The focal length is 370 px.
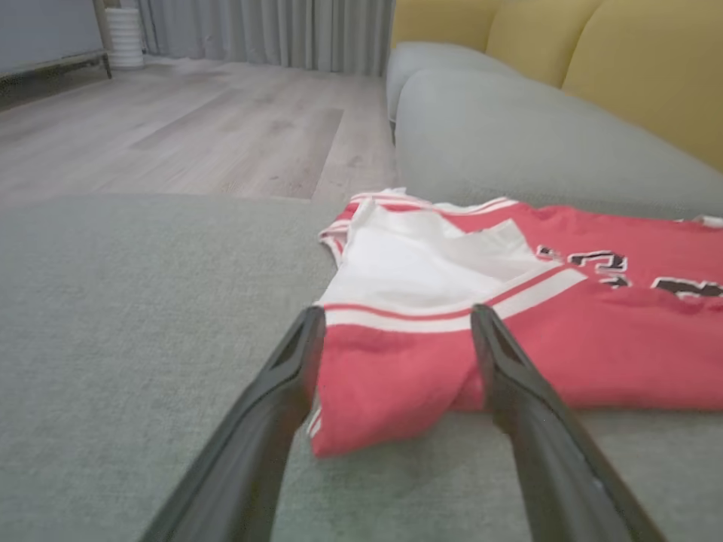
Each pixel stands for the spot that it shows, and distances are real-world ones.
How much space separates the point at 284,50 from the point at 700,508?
370.0 centimetres

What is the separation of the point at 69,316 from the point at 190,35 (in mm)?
3751

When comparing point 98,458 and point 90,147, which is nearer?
point 98,458

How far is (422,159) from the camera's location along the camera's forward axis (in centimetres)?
68.2

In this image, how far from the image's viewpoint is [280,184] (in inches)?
49.16

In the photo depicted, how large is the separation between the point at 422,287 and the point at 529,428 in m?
0.123

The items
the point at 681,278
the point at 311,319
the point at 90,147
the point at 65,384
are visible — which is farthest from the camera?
the point at 90,147

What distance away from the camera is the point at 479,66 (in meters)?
1.528

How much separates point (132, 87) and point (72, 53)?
301 millimetres

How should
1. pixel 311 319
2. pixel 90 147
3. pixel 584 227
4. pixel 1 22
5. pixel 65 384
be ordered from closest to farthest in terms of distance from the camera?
1. pixel 311 319
2. pixel 65 384
3. pixel 584 227
4. pixel 90 147
5. pixel 1 22

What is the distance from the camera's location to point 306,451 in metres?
0.133

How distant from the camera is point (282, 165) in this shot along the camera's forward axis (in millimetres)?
1398

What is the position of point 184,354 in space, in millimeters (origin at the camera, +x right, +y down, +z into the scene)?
(-79, 38, 171)

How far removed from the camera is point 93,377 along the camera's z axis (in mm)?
160

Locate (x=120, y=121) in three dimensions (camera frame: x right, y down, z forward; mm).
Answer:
(-1038, -647, 1686)

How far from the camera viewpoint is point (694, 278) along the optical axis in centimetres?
23.2

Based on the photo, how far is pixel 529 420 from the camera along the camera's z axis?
0.068 m

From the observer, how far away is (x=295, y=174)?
4.377 feet

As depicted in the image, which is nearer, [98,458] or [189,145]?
[98,458]

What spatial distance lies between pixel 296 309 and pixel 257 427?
12.9 centimetres

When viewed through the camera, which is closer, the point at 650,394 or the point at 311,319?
the point at 311,319

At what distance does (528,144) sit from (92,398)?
611 millimetres

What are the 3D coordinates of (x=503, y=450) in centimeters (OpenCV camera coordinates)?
(5.4, 6.9, 13.3)
